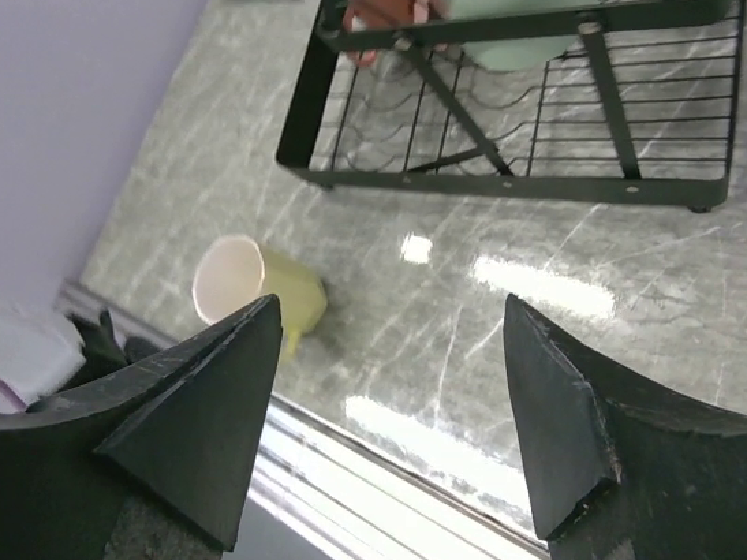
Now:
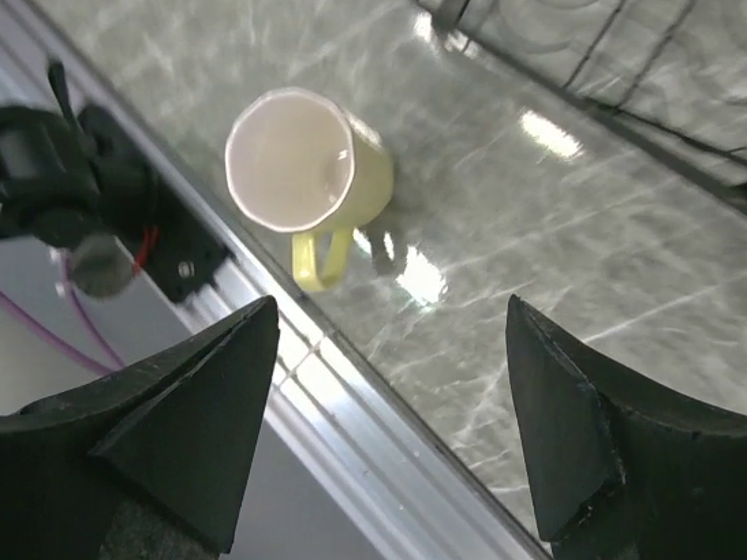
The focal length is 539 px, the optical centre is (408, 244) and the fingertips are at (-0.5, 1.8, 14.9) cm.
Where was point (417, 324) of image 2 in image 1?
[371, 385]
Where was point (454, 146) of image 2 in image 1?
[357, 252]
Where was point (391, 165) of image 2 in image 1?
[316, 278]
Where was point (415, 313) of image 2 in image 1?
[368, 377]
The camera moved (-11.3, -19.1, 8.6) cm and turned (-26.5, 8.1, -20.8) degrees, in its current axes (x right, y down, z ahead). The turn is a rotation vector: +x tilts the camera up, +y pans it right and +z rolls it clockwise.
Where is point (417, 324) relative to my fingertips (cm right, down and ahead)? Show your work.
Match in image 1: (371, 385)
Lens distortion: small
With the camera's turn undone = (371, 385) rotated by (26.5, -8.1, 20.8) degrees = (291, 99)
Parallax in y = 99 − 324 = -225 px
Pixels from centre = 99 − 244 = -145 px
Depth = (focal length × move down − pixels from centre × move ahead) ÷ parallax = (539 × (-19.1) − (-145) × 8.6) ÷ (-225) = (-10294.9 − (-1247)) ÷ (-225) = -9047.9 ÷ (-225) = 40.2 cm
Right of the camera = (x − centre x) × depth ÷ focal length = (417 − 408) × 40.2 ÷ 539 = 0.7 cm
Down from the camera = (y − centre y) × depth ÷ focal length = (324 − 244) × 40.2 ÷ 539 = 6.0 cm
From the fingertips = (right, down, depth) − fingertips = (0.7, 6.0, 40.2) − (-0.5, 1.8, 14.9) = (1.2, 4.2, 25.3) cm
Between the fingers? no
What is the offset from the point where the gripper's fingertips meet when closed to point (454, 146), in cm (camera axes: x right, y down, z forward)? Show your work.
Match in image 1: (357, 252)
Lens distortion: small
With the camera's turn undone = (357, 252) rotated by (26.5, -8.1, 20.8) degrees = (319, -51)
Parallax in y = -51 − 146 = -197 px
Pixels from centre = -51 − 244 = -295 px
Depth = (focal length × move down − pixels from centre × move ahead) ÷ parallax = (539 × (-19.1) − (-295) × 8.6) ÷ (-197) = (-10294.9 − (-2537)) ÷ (-197) = -7757.9 ÷ (-197) = 39.4 cm
Right of the camera = (x − centre x) × depth ÷ focal length = (454 − 408) × 39.4 ÷ 539 = 3.4 cm
Down from the camera = (y − centre y) × depth ÷ focal length = (146 − 244) × 39.4 ÷ 539 = -7.2 cm
From the fingertips = (right, down, depth) − fingertips = (3.4, -7.2, 39.4) − (-0.5, 1.8, 14.9) = (3.9, -9.0, 24.5) cm
Between the fingers? no
